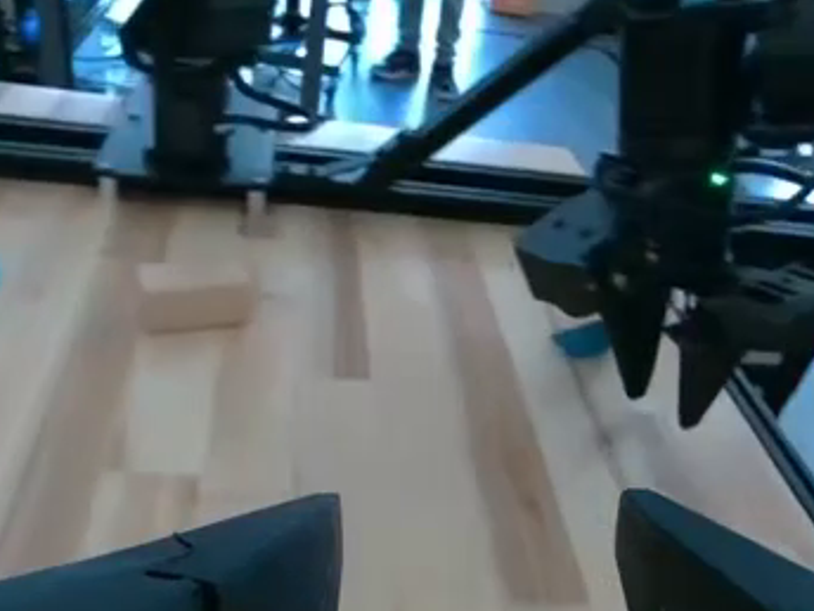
Locate the darker blue block at <583, 337> first; is the tan wooden block at <192, 299> on its left or right side in the image?
(a) left (b) right
a
Does the tan wooden block at <192, 299> measure under 20 millimeters across?
(a) Yes (b) No
b
